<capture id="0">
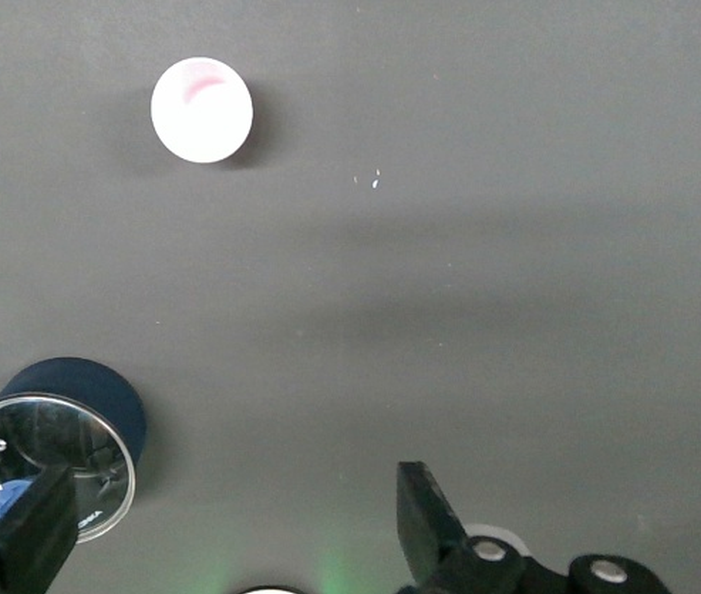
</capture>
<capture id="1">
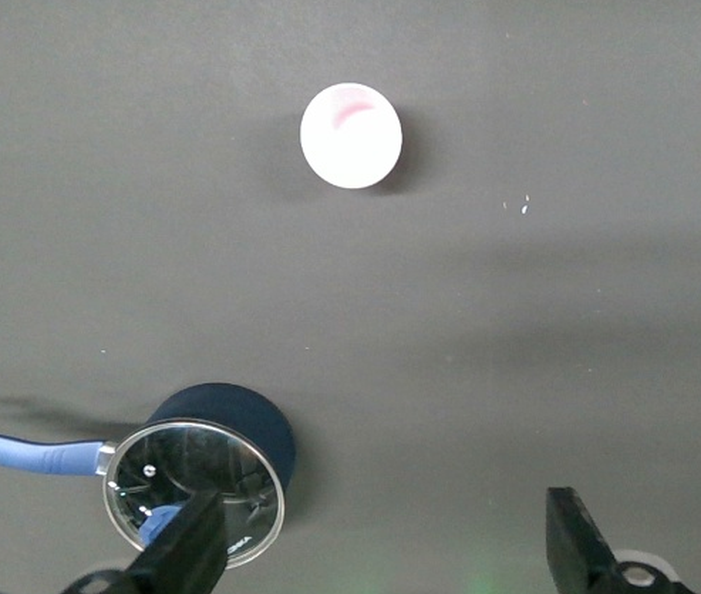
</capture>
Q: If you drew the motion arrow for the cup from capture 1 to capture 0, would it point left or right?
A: left
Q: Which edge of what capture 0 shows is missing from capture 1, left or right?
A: right
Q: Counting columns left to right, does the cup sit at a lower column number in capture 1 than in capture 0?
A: no
